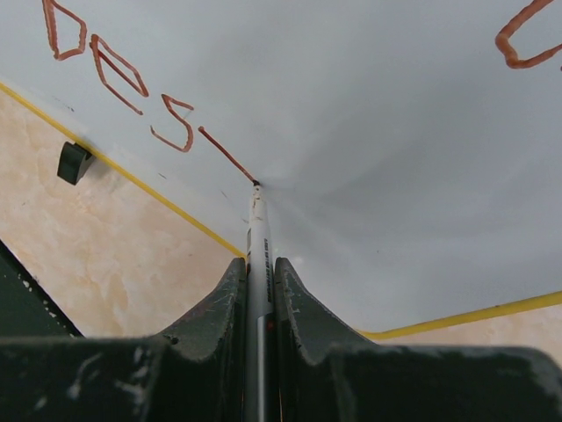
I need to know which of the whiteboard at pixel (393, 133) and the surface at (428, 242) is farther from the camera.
The surface at (428, 242).

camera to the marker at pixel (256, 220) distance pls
16.0 centimetres.

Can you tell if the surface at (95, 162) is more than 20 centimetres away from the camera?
Yep.

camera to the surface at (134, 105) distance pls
18.8 centimetres.

